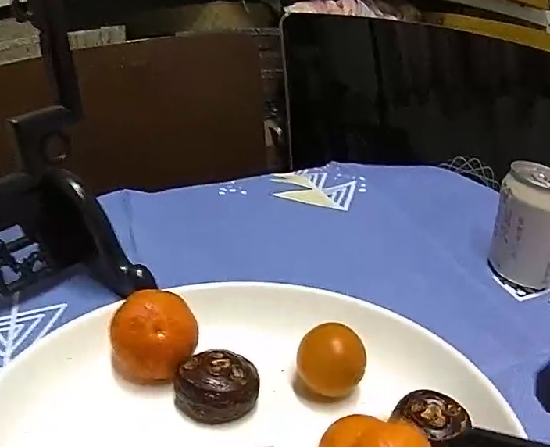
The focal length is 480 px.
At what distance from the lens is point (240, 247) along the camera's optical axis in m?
0.393

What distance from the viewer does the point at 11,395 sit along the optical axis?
7.54 inches

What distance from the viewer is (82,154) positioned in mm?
956

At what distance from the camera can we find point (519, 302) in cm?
34.5

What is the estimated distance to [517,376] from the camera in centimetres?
26.7

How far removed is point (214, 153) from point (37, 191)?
0.757m

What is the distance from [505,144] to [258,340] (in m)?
1.163

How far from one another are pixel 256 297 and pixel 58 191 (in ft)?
0.509

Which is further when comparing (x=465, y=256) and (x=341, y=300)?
(x=465, y=256)

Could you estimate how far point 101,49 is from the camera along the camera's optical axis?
2.987 feet

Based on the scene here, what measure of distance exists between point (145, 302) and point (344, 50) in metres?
0.879

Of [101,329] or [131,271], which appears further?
[131,271]

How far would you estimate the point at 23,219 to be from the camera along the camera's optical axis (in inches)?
11.96

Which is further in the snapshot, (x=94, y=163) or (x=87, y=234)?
(x=94, y=163)

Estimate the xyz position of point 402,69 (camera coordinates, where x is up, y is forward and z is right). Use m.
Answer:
(0.350, 1.021, 0.295)

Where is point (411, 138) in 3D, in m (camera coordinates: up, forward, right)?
(0.206, 1.086, 0.321)

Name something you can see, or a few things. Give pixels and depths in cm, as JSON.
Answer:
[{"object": "white plate", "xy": [40, 392], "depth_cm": 20.4}, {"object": "drink can", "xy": [528, 234], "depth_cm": 34.3}]

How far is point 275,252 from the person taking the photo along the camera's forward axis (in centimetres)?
38.8
